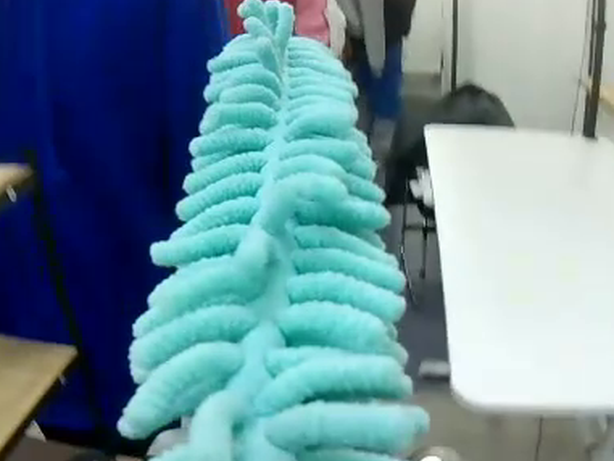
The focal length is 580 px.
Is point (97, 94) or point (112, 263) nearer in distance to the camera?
point (97, 94)

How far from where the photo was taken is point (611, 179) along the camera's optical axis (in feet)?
4.186

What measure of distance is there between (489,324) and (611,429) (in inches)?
9.80

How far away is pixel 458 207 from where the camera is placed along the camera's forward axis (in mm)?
1144

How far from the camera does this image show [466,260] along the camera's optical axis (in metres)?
0.948

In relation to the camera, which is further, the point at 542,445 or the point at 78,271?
the point at 542,445

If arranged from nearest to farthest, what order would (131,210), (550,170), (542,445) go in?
(131,210)
(550,170)
(542,445)

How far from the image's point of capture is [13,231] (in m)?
0.675

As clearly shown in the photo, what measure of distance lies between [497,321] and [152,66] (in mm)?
568

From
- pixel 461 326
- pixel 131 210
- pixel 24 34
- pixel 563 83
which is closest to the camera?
pixel 24 34

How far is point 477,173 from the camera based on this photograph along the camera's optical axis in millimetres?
1304

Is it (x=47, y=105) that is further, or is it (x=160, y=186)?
(x=160, y=186)

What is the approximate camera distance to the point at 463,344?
748 mm

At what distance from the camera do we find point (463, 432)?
5.354 feet

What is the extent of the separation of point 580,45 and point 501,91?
616 mm

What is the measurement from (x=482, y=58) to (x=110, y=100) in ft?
11.022

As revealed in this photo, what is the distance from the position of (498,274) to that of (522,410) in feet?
1.001

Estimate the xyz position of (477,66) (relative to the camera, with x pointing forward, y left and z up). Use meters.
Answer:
(3.557, -1.117, 1.047)

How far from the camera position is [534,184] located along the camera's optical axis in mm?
1248

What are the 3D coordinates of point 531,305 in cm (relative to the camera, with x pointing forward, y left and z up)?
(82.9, -33.9, -11.2)

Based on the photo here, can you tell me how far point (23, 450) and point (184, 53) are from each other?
0.486 m

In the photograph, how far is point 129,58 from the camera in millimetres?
587

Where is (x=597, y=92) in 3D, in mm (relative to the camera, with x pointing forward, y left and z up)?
(1542, -864, 401)
